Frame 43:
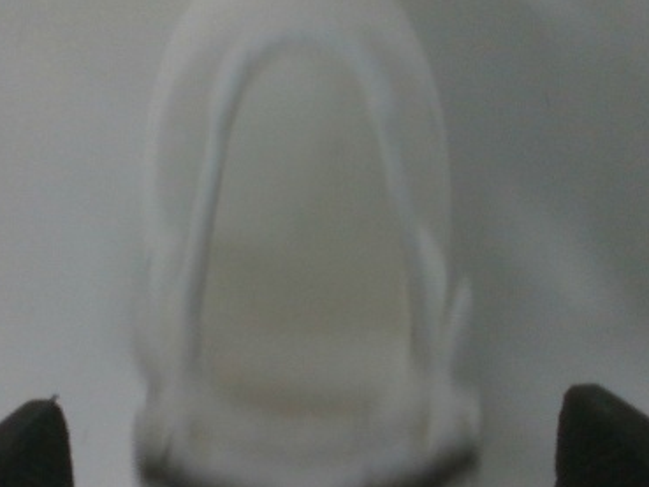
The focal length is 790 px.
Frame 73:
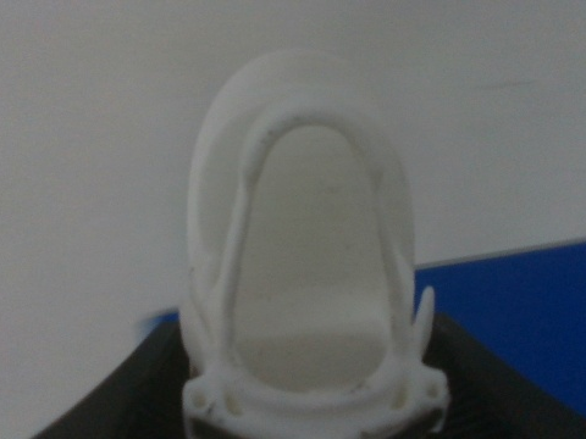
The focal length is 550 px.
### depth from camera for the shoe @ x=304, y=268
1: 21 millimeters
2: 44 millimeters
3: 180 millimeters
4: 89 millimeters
3

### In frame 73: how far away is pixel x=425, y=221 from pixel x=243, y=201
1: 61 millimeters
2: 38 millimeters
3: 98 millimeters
1

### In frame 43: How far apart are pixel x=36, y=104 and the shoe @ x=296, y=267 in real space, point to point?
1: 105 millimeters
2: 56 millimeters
2

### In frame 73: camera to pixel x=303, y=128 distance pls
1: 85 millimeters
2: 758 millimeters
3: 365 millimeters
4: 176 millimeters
4

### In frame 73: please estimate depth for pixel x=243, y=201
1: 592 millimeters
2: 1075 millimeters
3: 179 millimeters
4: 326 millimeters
3

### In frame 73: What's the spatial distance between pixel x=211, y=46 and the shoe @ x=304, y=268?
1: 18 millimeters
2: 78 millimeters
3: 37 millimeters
2

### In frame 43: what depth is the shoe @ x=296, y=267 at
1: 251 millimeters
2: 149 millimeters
2

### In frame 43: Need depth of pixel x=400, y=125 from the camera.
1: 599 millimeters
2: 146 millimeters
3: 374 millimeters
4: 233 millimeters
2

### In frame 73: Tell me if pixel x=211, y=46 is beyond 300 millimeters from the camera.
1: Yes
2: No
2

